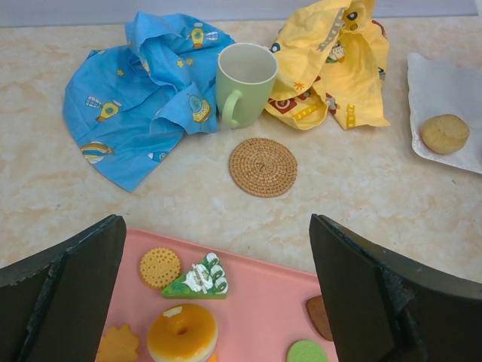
Prompt: When a scanner sweeps this picture from top to bottom, does it reach the pale green mug later than the orange donut?
Response: no

Prompt: If the image were rotated by two quarter turns, would the yellow cloth at 329,48 sit on the right or left?
Response: left

